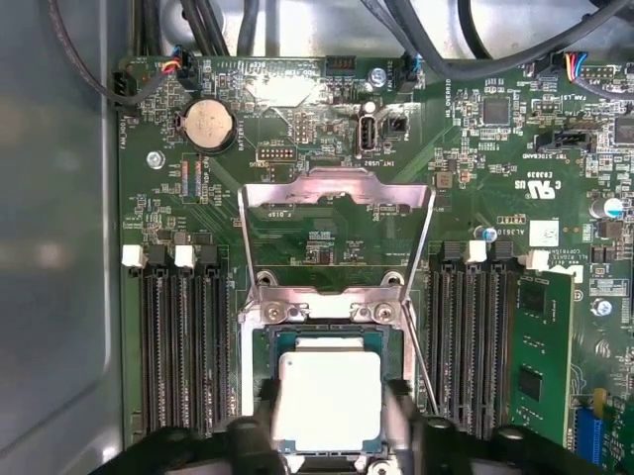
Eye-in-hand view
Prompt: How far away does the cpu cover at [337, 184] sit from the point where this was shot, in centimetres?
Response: 16.9 cm

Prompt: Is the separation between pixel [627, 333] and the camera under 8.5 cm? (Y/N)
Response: N

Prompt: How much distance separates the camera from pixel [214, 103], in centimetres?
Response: 16.2 cm

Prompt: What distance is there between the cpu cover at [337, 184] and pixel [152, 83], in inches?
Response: 3.3 in

